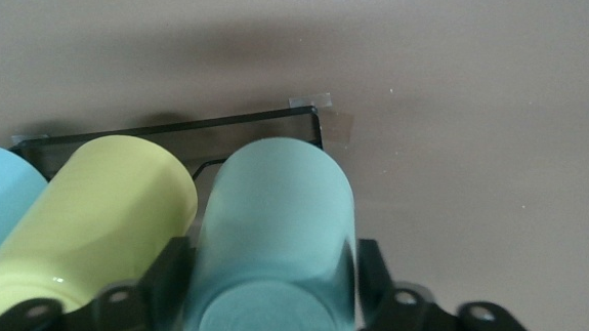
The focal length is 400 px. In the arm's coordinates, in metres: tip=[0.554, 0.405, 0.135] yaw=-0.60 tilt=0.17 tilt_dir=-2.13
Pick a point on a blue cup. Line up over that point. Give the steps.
Blue cup: at (271, 292)
Where the gripper would land: (276, 256)
Offset right in the image ~ 0.001 m
Offset up in the image ~ 0.020 m (measured in the arm's xy plane; from this camera angle, the point appears below the landing spot)
Image right, in the arm's axes = (cos(yaw), sin(yaw)) = (cos(-0.60), sin(-0.60)) = (0.825, -0.565)
Image up, in the arm's axes = (-sin(yaw), cos(yaw)) = (0.565, 0.825)
Move = offset right * image right + offset up * image up = 0.001 * (0.825, -0.565) + 0.020 * (0.565, 0.825) = (0.012, 0.016) m
New position = tip + move = (0.554, 0.405) + (0.012, 0.016) = (0.566, 0.421) m
Distance to move = sqrt(0.012**2 + 0.016**2) = 0.02000 m
Lined up before moving (within 0.02 m)? 0.02000 >= 0.02, so no
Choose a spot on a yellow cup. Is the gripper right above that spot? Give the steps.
Yellow cup: at (108, 213)
Where the gripper would land: (276, 256)
Offset right in the image ~ -0.069 m
Offset up in the image ~ 0.018 m
Image right, in the arm's axes = (cos(yaw), sin(yaw)) = (cos(-0.60), sin(-0.60)) = (0.825, -0.565)
Image up, in the arm's axes = (-sin(yaw), cos(yaw)) = (0.565, 0.825)
Move = offset right * image right + offset up * image up = -0.069 * (0.825, -0.565) + 0.018 * (0.565, 0.825) = (-0.047, 0.054) m
New position = tip + move = (0.554, 0.405) + (-0.047, 0.054) = (0.507, 0.459) m
Distance to move = sqrt((-0.047)**2 + 0.054**2) = 0.072 m
Lined up (within 0.02 m)? 0.072 >= 0.02, so no
